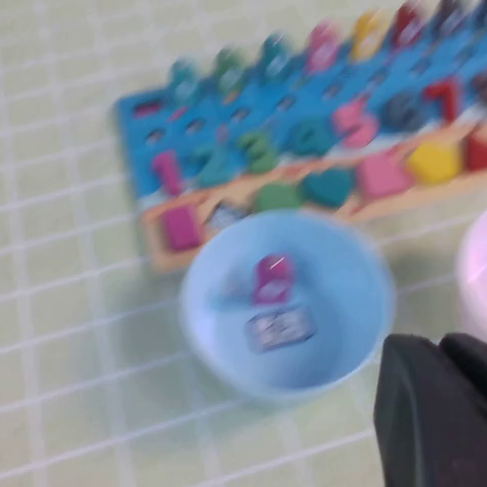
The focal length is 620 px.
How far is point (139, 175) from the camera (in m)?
0.468
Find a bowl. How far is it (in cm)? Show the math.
Location: (350, 305)
Opposite edges: (211, 369), (362, 237)
Size in pixels = √((362 − 211)² + (369 − 237)²) = 201 px
True size ≈ 12.2 cm
Depth = focal length × true size ÷ size in pixels = 620 × 12.2 ÷ 201 = 37.6 cm
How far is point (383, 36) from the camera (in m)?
0.512
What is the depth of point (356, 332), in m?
0.377
